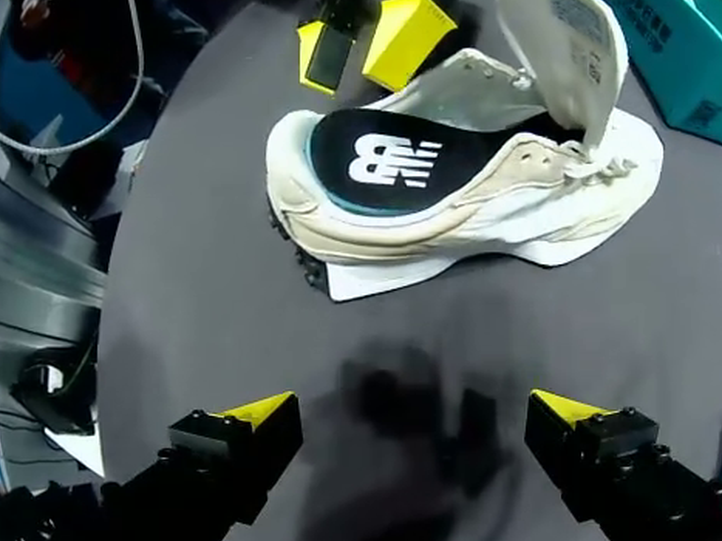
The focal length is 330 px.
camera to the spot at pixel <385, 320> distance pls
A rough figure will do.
Depth: 22 centimeters.
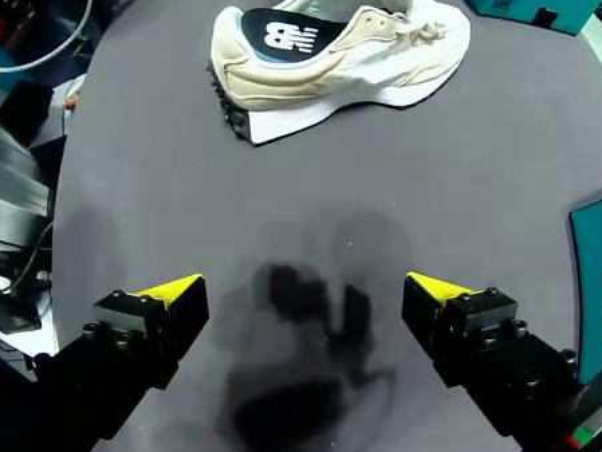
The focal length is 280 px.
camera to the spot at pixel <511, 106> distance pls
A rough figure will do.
Depth: 25 centimeters.
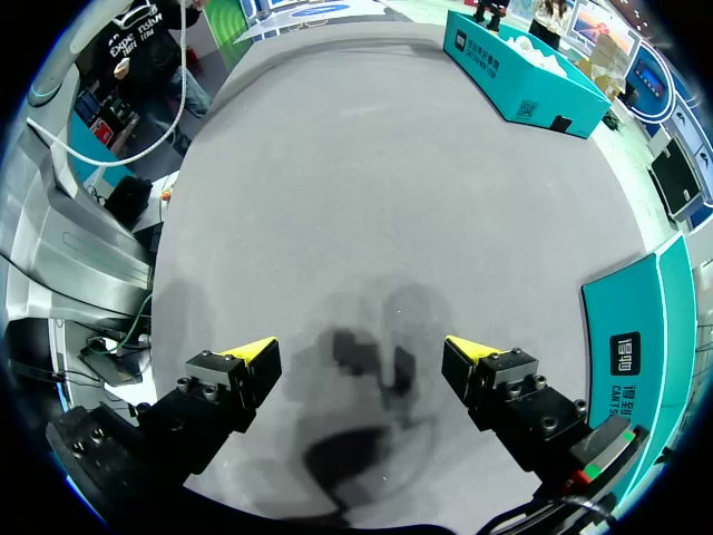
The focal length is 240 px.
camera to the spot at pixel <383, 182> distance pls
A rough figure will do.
Depth: 29 centimeters.
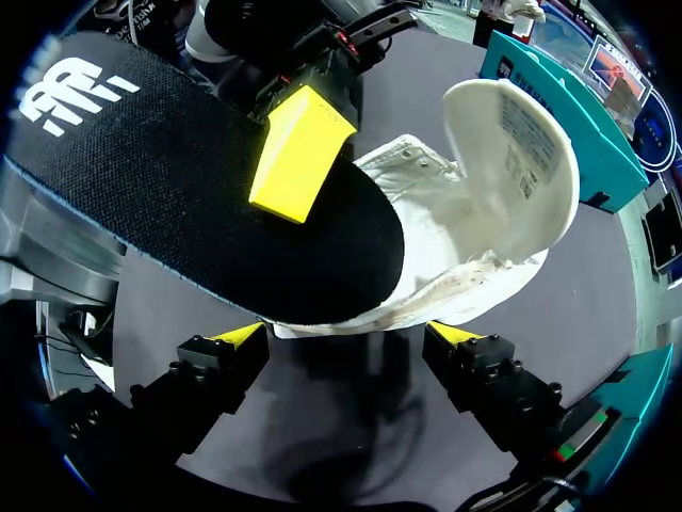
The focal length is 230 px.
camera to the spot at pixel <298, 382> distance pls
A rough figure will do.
Depth: 17 centimeters.
